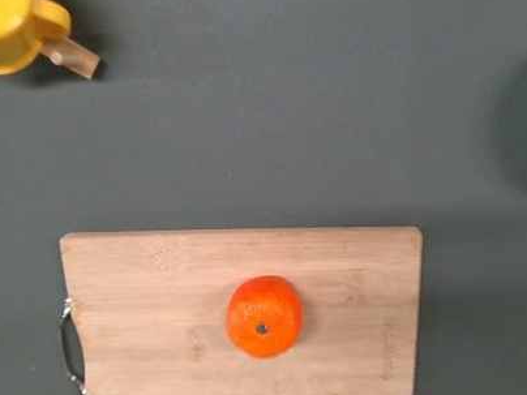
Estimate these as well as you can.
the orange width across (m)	0.066
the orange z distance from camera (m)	0.422
